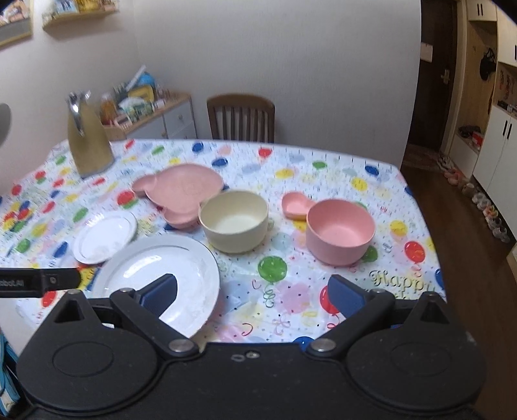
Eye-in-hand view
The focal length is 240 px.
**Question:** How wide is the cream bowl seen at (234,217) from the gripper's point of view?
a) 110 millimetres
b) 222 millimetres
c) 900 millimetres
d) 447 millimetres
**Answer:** a

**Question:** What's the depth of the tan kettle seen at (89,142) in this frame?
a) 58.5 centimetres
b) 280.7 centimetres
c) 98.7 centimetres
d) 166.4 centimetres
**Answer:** a

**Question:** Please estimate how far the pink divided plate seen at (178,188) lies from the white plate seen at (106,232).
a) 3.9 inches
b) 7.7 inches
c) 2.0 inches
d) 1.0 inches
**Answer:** b

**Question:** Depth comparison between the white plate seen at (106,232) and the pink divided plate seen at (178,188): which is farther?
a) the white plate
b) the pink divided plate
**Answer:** b

